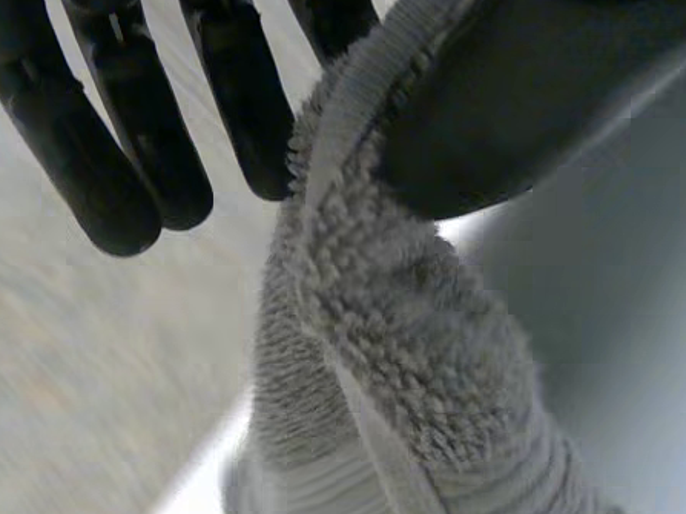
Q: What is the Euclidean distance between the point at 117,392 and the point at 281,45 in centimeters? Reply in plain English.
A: It's about 38.7 cm.
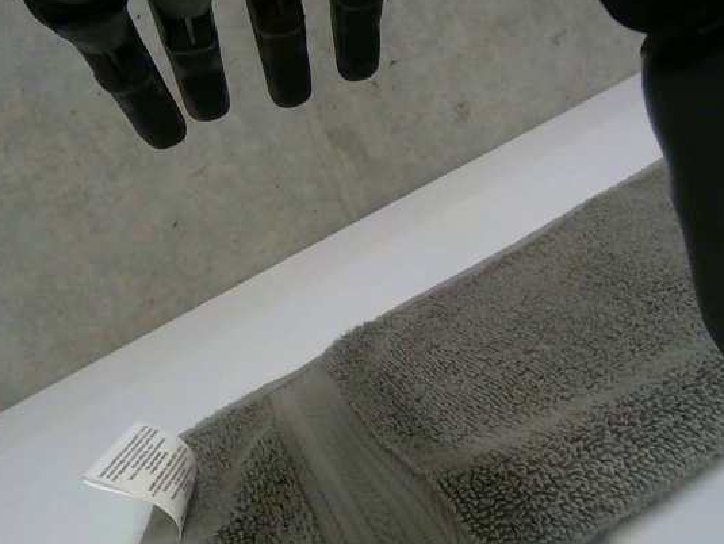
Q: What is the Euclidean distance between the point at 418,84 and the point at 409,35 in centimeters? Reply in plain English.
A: It's about 6.3 cm.
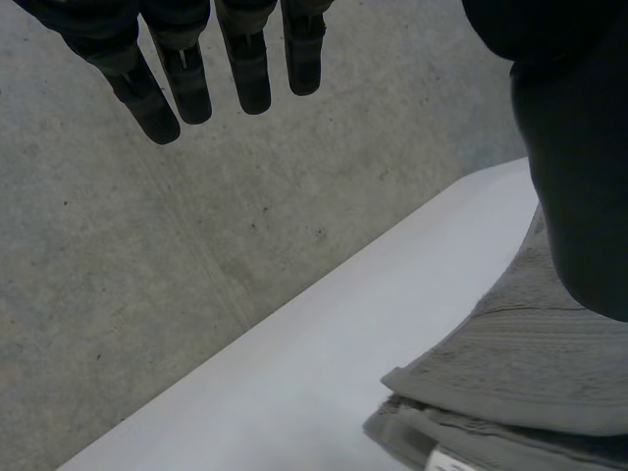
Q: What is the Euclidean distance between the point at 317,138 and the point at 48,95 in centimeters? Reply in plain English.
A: It's about 44.7 cm.
